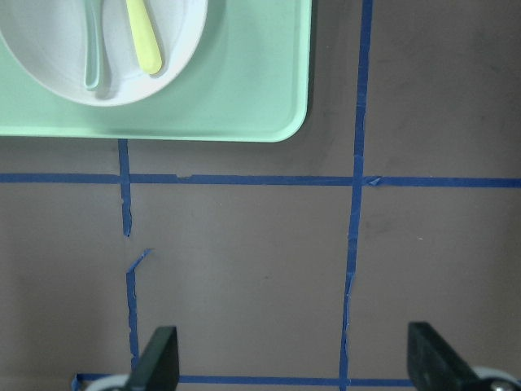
[request] Determine the displacement, expressed in the gripper frame, that brings the fingertips to the plate seen at (x=44, y=32). Give it in millimetres.
[reply] 222 millimeters left, 193 millimeters up and 218 millimeters forward in the hand's frame.
